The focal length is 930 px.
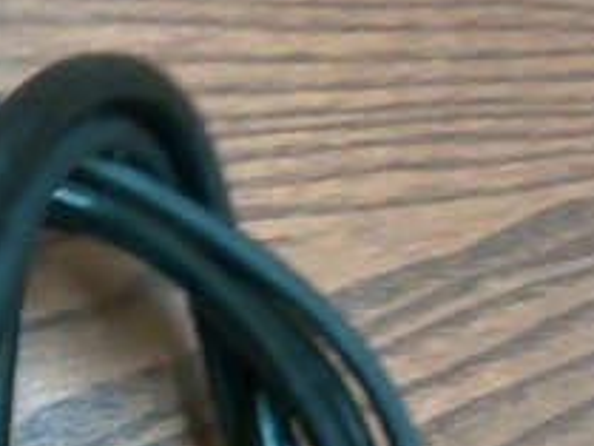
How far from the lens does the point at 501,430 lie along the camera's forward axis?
0.164m

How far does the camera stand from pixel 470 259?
0.563ft

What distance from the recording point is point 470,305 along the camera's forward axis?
0.552ft

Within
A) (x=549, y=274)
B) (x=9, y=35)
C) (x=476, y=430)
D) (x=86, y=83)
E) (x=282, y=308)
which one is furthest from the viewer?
(x=549, y=274)

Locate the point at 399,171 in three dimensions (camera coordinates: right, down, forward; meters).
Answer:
(0.017, -0.008, 0.168)

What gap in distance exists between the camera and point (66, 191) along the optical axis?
0.309 ft

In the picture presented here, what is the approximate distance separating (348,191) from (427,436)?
4.2cm

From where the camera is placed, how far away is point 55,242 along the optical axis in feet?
0.412

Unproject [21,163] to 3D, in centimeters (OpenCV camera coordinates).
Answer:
(-2.4, -0.5, 7.9)

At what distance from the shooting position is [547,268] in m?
0.183

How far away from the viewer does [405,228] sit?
0.165 meters

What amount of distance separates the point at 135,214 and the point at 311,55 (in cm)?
7.4

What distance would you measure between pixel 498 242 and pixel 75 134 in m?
0.107

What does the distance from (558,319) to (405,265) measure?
0.036 meters

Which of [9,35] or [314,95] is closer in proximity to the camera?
[9,35]

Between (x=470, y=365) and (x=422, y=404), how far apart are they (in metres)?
0.014

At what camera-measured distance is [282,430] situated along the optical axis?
116 millimetres

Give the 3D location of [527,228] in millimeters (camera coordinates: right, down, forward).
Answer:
(41, 2, 182)

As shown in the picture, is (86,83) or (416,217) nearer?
(86,83)

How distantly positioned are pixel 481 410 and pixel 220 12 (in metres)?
0.079

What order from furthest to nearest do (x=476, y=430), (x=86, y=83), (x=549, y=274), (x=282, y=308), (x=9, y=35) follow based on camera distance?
(x=549, y=274) > (x=476, y=430) > (x=9, y=35) > (x=282, y=308) > (x=86, y=83)

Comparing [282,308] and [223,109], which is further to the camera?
[223,109]

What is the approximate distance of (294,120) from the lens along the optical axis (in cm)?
15.8
